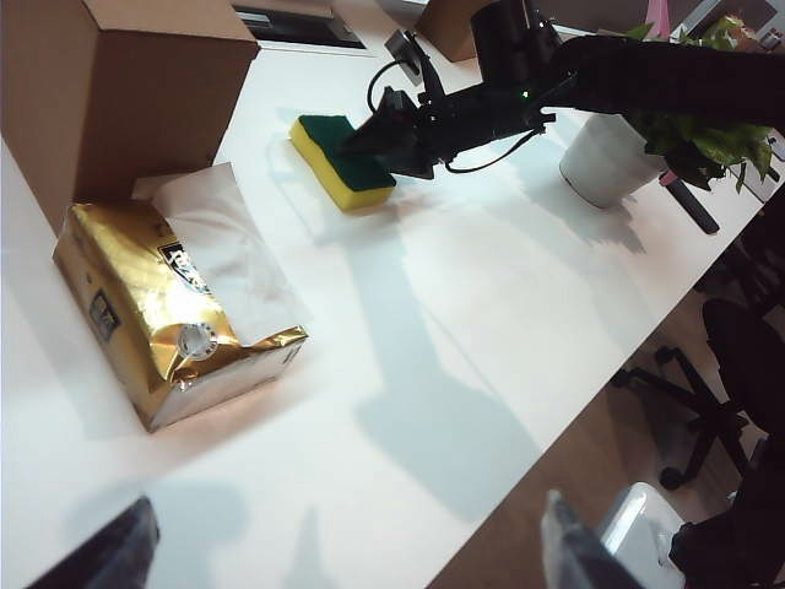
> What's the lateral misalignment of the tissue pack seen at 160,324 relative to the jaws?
left by 13.1 centimeters
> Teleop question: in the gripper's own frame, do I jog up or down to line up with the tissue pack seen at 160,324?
down
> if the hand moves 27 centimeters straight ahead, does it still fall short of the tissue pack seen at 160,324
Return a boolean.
false
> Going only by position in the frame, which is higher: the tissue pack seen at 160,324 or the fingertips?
the tissue pack seen at 160,324
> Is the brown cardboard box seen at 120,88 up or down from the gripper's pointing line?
up
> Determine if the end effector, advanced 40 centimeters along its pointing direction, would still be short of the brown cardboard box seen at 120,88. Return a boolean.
false
